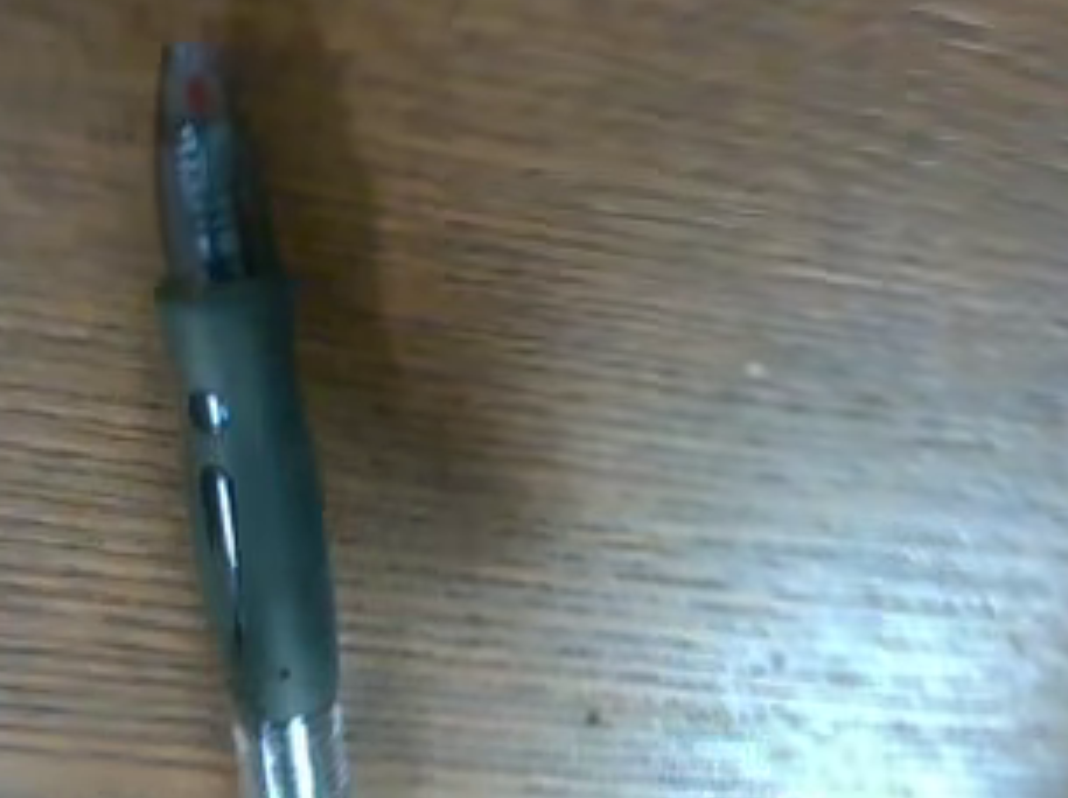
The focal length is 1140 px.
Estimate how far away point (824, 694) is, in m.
0.120
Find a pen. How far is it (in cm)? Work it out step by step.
Position in the image: (232, 470)
Edge pixels: (203, 580), (332, 563)
Apparent size = sqrt((332 - 203)^2 + (580 - 563)^2) = 130 px
Physical size: about 1.1 cm
Distance from the camera = focal length * physical size / apparent size = 1140 * 1.1 / 130 = 9.6 cm
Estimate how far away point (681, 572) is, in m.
0.112
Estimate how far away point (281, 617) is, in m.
0.100
